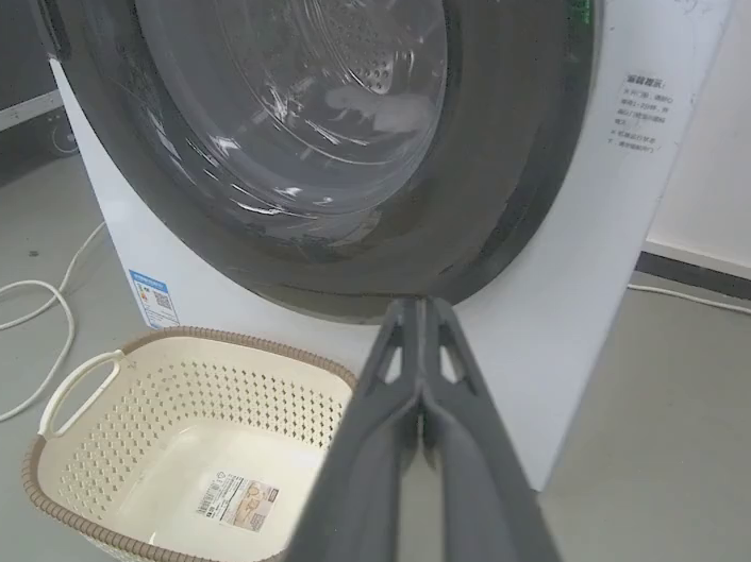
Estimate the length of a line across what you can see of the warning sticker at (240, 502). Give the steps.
Actual size: about 8.0 cm
Edges: (205, 491), (269, 511)
Size in the image = sqrt((269 - 205)^2 + (511 - 491)^2) = 67 px
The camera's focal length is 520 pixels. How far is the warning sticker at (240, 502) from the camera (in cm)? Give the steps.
Distance = focal length * actual size / size in the image = 520 * 8.0 / 67 = 62.1 cm
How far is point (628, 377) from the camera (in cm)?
77.4
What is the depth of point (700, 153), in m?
0.81
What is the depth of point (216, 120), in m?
0.52
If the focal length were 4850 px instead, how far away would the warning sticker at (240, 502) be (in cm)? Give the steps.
Distance = focal length * actual size / size in the image = 4850 * 8.0 / 67 = 579.1 cm
